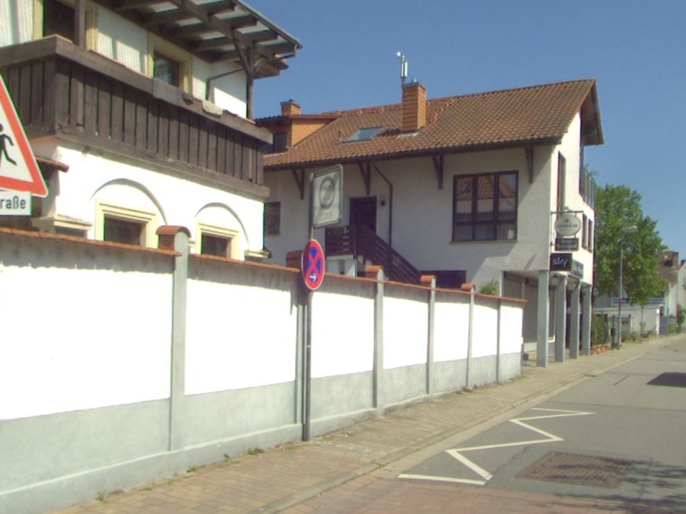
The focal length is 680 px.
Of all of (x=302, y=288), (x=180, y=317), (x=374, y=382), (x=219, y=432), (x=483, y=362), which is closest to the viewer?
(x=180, y=317)

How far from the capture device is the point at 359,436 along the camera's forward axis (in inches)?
347

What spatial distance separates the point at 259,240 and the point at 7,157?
7606 mm

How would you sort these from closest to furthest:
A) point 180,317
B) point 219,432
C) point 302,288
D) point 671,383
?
point 180,317 → point 219,432 → point 302,288 → point 671,383

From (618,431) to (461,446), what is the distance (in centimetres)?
299

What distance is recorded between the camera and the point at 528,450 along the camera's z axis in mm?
8330

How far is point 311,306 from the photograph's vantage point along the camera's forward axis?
844cm

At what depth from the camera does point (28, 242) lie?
31.8 ft

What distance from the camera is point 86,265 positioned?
5504mm

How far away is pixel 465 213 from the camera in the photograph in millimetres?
23537

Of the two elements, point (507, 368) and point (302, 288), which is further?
point (507, 368)

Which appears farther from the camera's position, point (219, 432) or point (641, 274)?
point (641, 274)

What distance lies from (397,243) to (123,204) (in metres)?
15.7

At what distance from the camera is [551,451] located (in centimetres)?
826

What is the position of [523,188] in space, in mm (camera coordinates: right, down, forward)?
(5831, -2108, 22436)

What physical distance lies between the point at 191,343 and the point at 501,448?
13.8 feet

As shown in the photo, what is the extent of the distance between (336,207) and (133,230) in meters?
3.58

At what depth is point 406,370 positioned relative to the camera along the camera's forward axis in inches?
452

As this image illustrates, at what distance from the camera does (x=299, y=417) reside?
8.30 meters

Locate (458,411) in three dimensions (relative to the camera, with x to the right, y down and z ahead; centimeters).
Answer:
(197, 254, 1150)

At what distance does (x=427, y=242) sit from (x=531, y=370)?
5745 millimetres

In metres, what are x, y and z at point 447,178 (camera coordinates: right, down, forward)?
(3.59, -2.54, 23.67)

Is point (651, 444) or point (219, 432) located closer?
point (219, 432)
